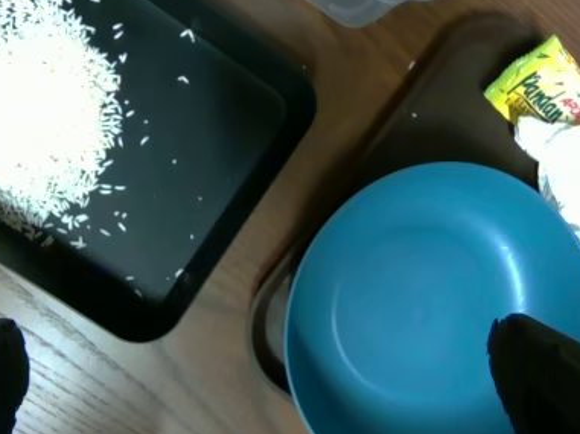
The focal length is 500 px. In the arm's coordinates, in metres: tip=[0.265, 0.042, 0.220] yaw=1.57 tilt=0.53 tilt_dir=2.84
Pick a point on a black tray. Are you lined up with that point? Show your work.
Black tray: pixel (226, 122)
Going straight down, the gripper lands at: (192, 237)
Gap right in the image ~ 0.021 m
Gap up in the image ~ 0.075 m
Image right, in the arm's axes = (cos(yaw), sin(yaw)) = (cos(1.57), sin(1.57)) = (0.001, 1.000)
Image up, in the arm's axes = (-sin(yaw), cos(yaw)) = (-1.000, 0.001)
Move = gap right * image right + gap up * image up = 0.021 * (0.001, 1.000) + 0.075 * (-1.000, 0.001) = (-0.075, 0.021) m
Goal = tip + move = (0.265, 0.042) + (-0.075, 0.021) = (0.190, 0.063) m
Distance to move = sqrt((-0.075)**2 + 0.021**2) = 0.078 m
Lined up (within 0.02 m)? 0.078 >= 0.02, so no
